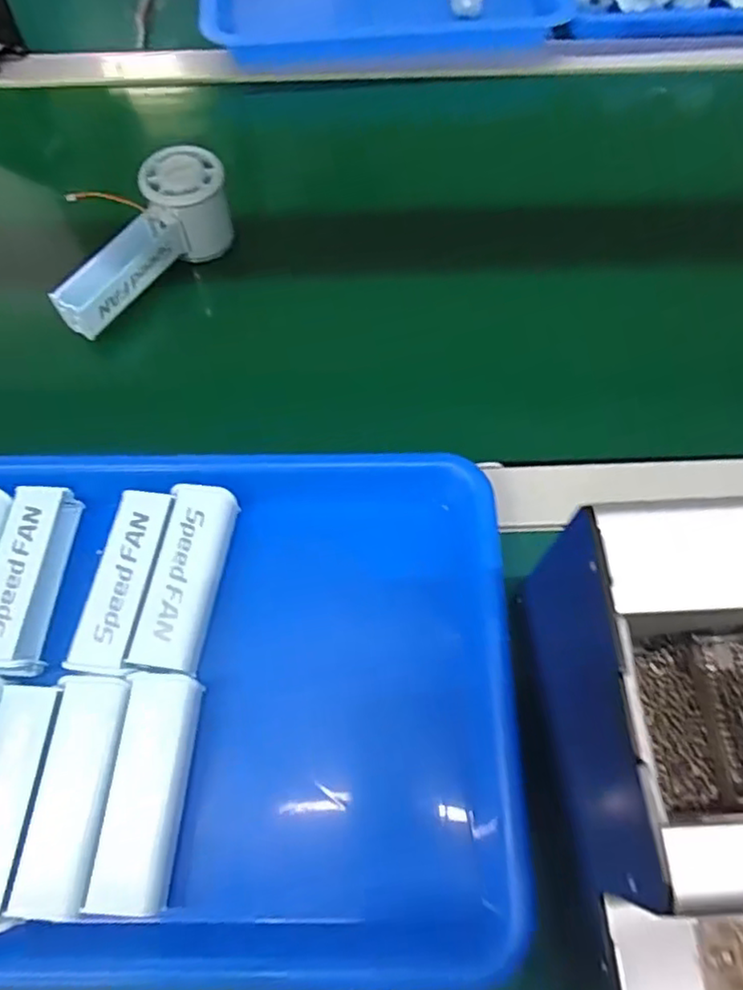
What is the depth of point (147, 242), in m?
0.422
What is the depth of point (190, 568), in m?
0.337
